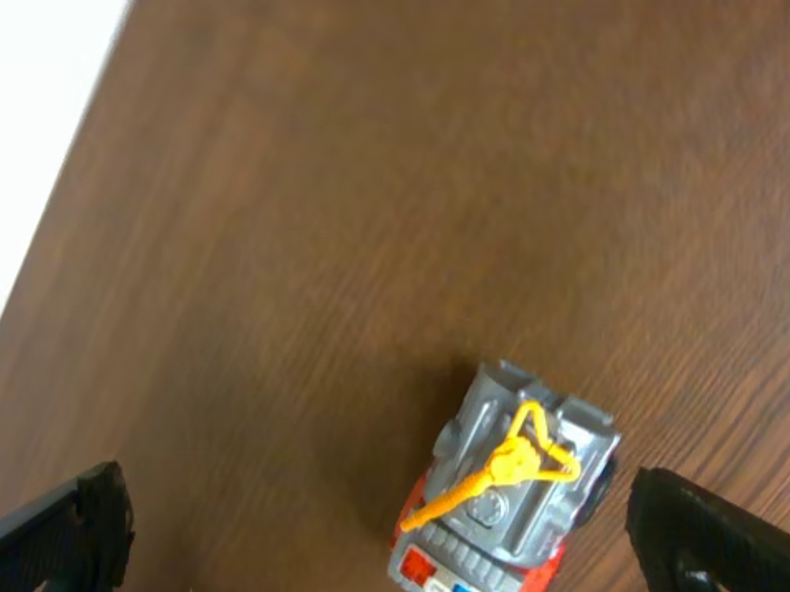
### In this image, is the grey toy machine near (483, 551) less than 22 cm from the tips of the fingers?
yes

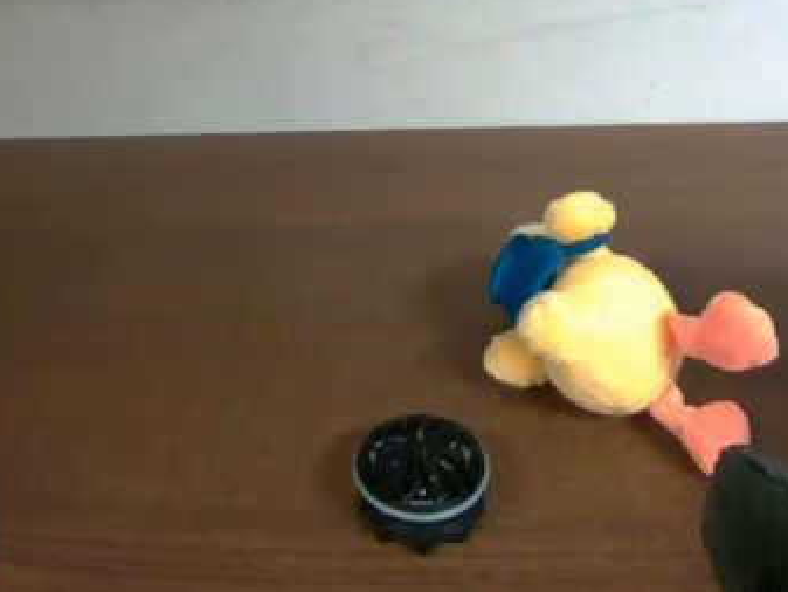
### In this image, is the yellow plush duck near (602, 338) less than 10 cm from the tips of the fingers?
no

